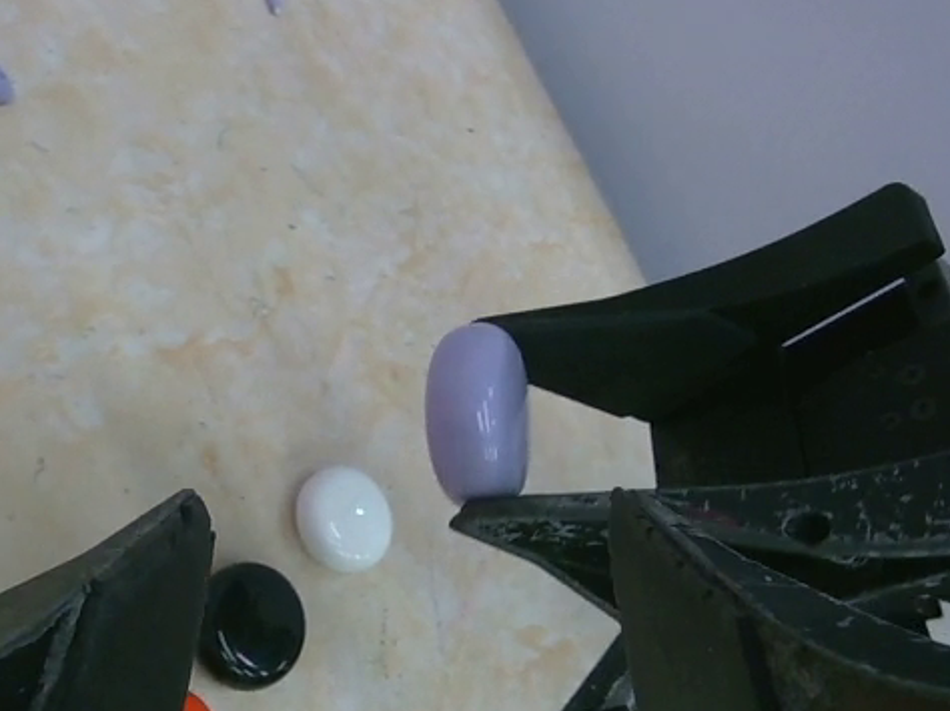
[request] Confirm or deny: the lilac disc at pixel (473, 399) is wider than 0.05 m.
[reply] nope
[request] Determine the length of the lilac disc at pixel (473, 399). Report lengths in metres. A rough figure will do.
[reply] 0.04 m
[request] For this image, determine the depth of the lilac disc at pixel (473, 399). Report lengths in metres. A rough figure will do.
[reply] 0.18 m
